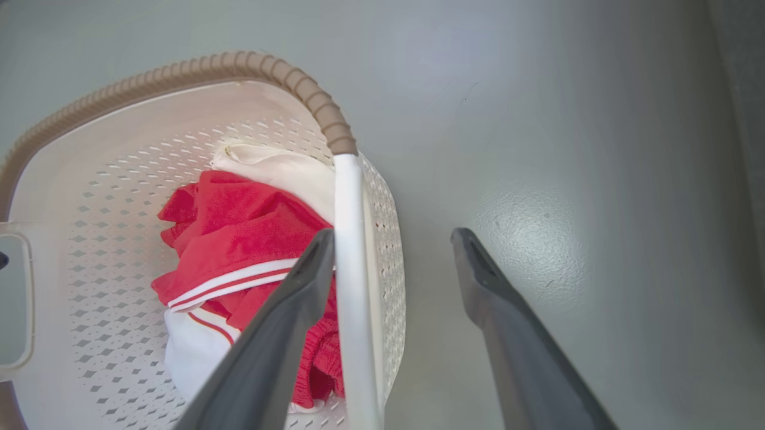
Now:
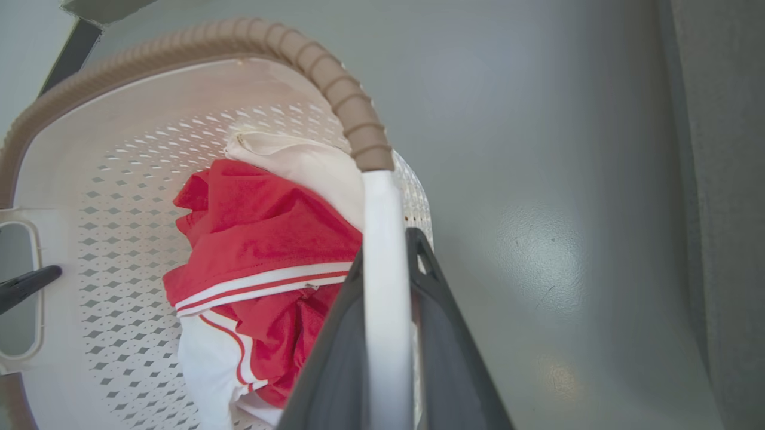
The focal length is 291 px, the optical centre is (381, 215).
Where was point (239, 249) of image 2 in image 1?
[229, 247]
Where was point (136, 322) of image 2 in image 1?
[123, 332]
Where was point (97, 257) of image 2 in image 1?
[86, 269]
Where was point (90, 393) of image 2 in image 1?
[80, 400]
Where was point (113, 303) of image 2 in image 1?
[101, 313]
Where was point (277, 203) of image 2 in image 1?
[261, 205]
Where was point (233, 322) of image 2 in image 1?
[221, 318]
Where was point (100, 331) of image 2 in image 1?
[89, 340]
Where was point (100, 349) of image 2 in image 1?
[89, 357]
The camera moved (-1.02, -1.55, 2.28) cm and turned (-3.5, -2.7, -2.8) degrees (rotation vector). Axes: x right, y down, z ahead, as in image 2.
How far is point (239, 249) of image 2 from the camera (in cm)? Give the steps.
Match in image 1: (229, 247)
Lens distortion: small
With the camera's turn undone = (229, 247) rotated by (3.5, 2.7, 2.8) degrees = (246, 222)
Disparity in y = 222 - 249 = -27 px
Pixels from centre = 222 - 215 = 7 px
Depth = (focal length * move down - pixels from centre * move ahead) / disparity = (291 * (-1.55) - 7 * 2.28) / (-27) = (-451.05 - 15.96) / (-27) = -467.01 / (-27) = 17.3 cm
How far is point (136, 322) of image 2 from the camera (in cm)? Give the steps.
Match in image 1: (123, 332)
Lens distortion: too large to triangulate
Depth ≈ 24.0 cm
